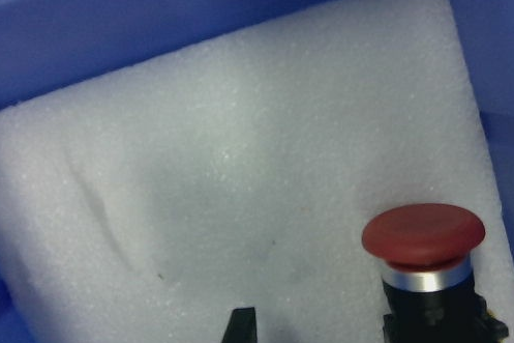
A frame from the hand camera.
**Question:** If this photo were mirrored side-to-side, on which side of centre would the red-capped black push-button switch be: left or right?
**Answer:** left

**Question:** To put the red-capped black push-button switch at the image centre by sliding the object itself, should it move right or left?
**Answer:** left

